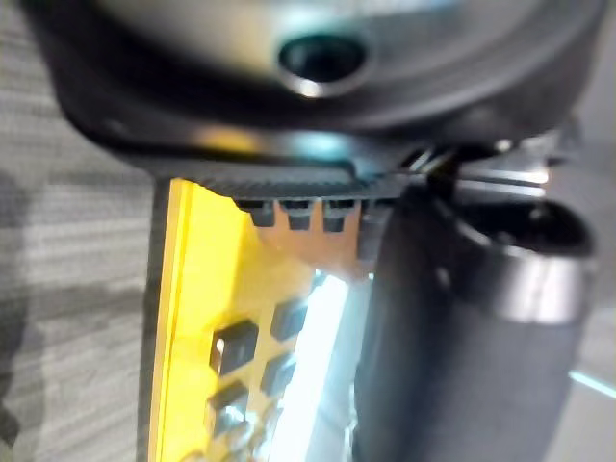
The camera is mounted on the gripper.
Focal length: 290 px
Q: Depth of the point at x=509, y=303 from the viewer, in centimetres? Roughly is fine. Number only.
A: 4
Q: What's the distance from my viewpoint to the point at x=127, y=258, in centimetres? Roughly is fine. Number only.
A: 77
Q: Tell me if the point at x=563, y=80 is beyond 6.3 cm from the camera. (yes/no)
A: no
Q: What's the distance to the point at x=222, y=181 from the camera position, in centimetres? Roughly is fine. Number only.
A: 6
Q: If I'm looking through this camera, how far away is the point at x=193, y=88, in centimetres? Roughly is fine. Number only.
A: 4
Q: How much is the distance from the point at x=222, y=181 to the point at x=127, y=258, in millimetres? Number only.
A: 863
